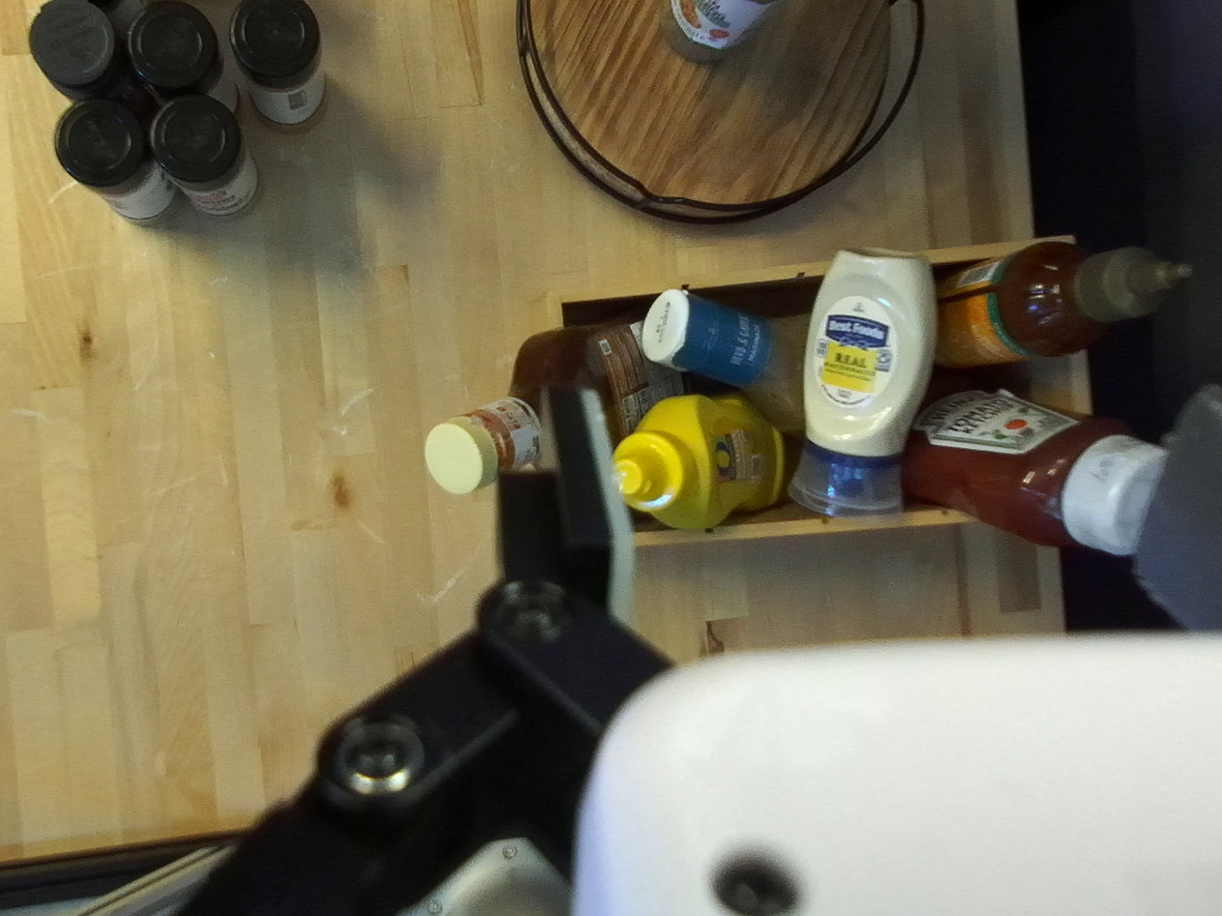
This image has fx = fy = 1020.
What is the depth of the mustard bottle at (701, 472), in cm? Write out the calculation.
Real size ≈ 7.1 cm
Edges: (683, 395), (715, 526)
Size in the image = √((715 − 683)² + (526 − 395)²) = 135 px
Depth = focal length × real size ÷ size in the image = 1020 × 7.1 ÷ 135 = 53.6 cm
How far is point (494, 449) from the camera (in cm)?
46.1
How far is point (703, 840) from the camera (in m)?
0.08
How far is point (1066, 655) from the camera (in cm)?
9.2
